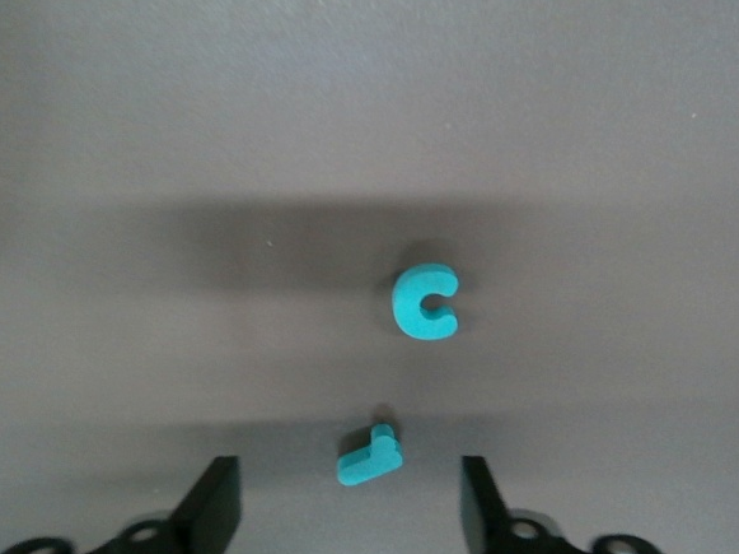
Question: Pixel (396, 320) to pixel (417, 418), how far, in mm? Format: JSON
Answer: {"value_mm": 41}

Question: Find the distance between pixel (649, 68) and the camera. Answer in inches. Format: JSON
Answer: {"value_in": 5.8}

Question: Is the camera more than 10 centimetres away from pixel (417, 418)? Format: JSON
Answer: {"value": true}

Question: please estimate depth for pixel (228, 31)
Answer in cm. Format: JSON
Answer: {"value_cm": 13.9}

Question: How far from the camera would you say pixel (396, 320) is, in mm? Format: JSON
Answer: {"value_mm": 168}

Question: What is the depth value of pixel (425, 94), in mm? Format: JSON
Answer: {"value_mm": 147}

